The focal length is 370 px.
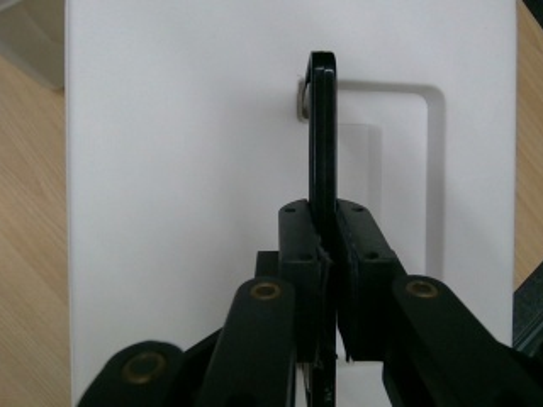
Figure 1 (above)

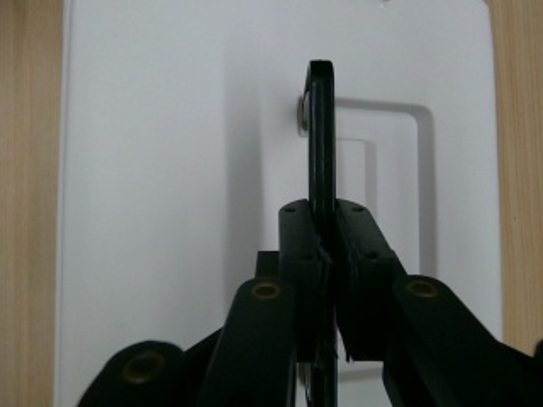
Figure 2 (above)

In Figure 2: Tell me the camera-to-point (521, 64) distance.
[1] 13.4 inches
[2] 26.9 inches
1
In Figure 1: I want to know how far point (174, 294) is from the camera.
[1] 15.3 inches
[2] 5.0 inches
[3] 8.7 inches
2
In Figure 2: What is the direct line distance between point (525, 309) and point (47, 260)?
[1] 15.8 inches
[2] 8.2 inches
1
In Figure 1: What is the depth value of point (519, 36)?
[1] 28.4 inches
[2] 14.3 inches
2
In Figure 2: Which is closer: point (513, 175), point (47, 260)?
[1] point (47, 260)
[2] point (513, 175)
1
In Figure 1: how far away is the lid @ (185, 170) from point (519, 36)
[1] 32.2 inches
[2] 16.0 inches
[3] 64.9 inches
2
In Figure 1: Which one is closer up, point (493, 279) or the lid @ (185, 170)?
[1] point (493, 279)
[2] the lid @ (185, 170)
2
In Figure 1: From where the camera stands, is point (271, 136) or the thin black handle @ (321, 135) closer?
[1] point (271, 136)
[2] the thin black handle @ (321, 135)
2
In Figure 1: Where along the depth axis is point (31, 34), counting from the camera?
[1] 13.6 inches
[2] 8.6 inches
2
